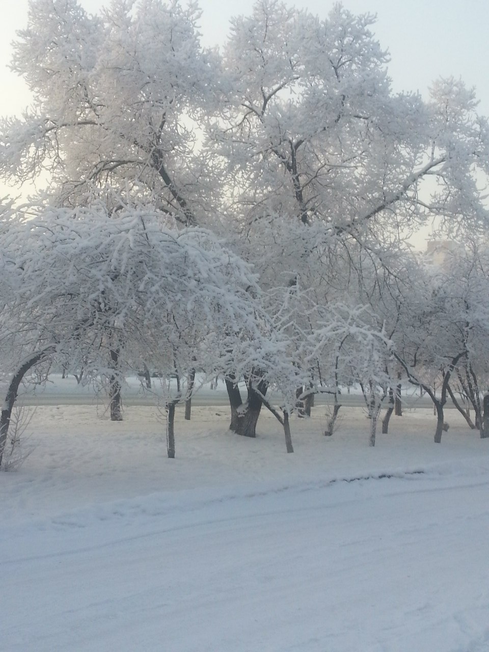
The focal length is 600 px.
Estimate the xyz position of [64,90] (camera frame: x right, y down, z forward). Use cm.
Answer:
(-441, -576, 1464)

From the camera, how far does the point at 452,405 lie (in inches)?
1585

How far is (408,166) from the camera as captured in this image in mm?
15391

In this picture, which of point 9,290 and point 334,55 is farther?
point 334,55

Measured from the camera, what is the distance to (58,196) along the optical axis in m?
14.5

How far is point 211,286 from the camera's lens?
27.3ft

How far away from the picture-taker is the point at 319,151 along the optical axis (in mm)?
15539

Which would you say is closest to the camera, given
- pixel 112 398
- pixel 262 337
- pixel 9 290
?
pixel 9 290

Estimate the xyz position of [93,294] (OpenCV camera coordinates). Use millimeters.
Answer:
(-2010, -424, 7953)

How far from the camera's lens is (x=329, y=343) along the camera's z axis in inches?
526

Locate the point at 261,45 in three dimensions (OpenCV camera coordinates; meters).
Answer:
(0.44, -7.28, 15.48)

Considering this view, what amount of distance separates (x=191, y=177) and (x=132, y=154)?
5.21 ft

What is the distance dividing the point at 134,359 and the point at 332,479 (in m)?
4.03

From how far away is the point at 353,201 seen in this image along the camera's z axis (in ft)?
50.7

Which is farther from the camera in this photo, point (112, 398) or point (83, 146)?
point (83, 146)

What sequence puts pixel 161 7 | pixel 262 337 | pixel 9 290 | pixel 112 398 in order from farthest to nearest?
1. pixel 161 7
2. pixel 112 398
3. pixel 262 337
4. pixel 9 290

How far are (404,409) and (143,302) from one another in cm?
2319

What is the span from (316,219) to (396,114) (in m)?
3.08

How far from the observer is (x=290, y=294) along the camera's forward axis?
13.0 meters

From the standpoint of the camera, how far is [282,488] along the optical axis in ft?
31.9

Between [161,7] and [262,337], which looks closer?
[262,337]

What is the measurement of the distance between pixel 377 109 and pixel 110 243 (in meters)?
8.85

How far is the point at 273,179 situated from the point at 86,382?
7.83 metres
